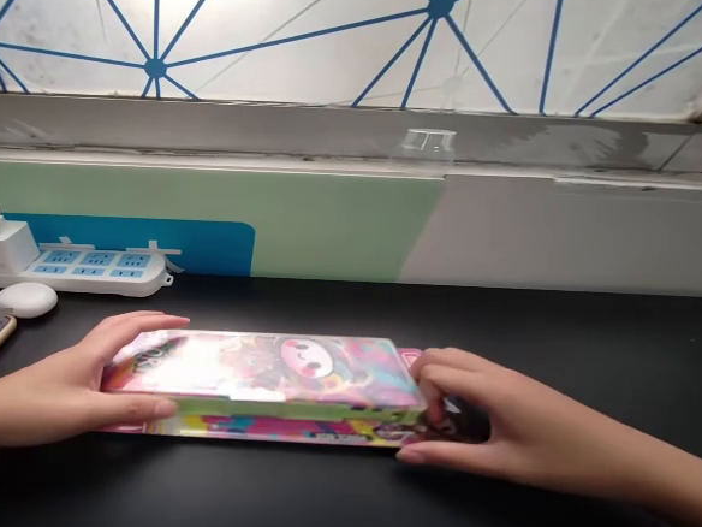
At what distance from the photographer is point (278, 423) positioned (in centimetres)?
27.2

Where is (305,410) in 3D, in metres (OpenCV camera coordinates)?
(-0.033, 0.138, 0.274)

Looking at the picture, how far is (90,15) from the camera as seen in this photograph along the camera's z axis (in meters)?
0.29

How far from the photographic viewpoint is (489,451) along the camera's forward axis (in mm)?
264

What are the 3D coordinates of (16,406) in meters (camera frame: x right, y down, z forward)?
(-0.177, 0.105, 0.163)

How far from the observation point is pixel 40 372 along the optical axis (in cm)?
18.7

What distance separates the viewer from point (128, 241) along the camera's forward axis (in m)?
0.40

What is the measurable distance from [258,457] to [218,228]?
29.3cm

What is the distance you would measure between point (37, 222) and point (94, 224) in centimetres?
6.6

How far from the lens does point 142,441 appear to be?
236 mm

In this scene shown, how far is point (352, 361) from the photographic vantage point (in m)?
0.31

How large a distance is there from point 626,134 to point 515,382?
41.2 centimetres

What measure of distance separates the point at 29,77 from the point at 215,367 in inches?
16.67

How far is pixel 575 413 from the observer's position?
27.9cm

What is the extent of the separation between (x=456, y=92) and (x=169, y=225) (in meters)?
0.36

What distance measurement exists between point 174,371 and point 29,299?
0.634ft

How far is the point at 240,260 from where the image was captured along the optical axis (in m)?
0.45

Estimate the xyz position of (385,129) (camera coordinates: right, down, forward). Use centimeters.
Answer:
(3.3, -19.5, 44.7)

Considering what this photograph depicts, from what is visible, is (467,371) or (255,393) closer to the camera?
(255,393)
